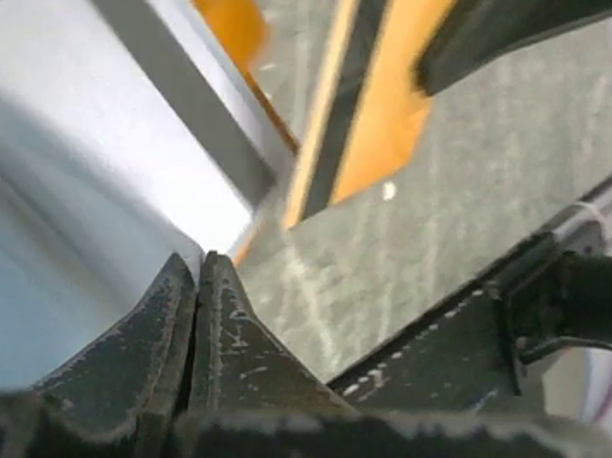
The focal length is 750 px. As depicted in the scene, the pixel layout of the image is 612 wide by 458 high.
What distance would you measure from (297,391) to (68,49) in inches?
4.06

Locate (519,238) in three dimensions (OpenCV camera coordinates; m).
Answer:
(0.145, 0.005, 0.528)

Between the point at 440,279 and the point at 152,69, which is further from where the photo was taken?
the point at 440,279

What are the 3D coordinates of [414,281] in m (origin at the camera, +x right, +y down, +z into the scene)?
(0.058, 0.028, 0.414)

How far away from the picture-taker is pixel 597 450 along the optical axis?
0.035 meters

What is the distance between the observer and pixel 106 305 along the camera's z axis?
168mm

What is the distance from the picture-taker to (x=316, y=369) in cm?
34.5

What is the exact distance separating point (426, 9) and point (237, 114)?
54mm

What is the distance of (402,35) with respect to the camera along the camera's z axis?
18.2 cm

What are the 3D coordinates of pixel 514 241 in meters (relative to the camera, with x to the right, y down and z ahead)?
(0.140, 0.008, 0.521)

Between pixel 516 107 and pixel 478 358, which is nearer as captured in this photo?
pixel 478 358

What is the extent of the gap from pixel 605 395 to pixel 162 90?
57.5cm

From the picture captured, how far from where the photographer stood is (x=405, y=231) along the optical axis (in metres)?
0.409

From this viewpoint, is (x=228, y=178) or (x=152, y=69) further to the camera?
(x=228, y=178)

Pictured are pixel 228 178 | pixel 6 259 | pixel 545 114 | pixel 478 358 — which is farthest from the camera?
pixel 545 114

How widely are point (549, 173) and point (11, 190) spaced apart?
490 mm

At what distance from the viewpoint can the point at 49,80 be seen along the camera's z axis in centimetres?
15.1

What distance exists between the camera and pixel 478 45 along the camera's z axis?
0.195 metres

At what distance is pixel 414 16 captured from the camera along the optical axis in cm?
17.9

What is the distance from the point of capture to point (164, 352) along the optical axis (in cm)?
9.3

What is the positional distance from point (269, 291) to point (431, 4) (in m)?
0.166

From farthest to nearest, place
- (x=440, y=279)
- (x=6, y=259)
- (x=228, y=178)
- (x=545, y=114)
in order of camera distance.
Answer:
(x=545, y=114) → (x=440, y=279) → (x=228, y=178) → (x=6, y=259)

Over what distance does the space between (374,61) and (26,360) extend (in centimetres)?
10.6
